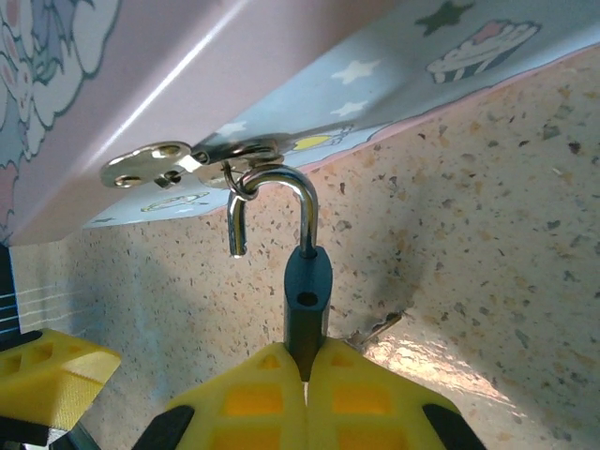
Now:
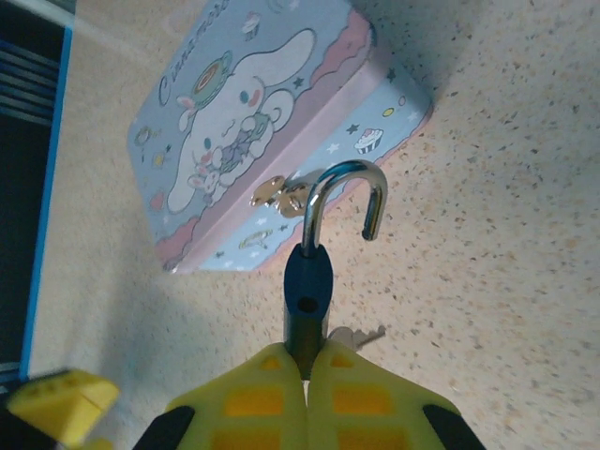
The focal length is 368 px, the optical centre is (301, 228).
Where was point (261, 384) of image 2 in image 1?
on the gripper
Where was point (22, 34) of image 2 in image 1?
out of view
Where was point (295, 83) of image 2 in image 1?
out of view
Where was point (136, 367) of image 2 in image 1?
[104, 303]
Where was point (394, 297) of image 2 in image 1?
[572, 149]
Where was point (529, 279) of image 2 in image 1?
out of view
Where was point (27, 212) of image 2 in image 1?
out of view
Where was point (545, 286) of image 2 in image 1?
out of view
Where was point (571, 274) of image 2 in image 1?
out of view
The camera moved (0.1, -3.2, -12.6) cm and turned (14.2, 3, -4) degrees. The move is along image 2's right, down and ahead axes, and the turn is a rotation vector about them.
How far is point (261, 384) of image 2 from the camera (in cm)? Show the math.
Match in image 1: it moves with the camera, so can't triangulate
Estimated depth ≈ 7.1 cm
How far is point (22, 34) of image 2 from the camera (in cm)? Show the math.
Match in image 1: out of view, so can't triangulate
Estimated depth ≈ 63.8 cm
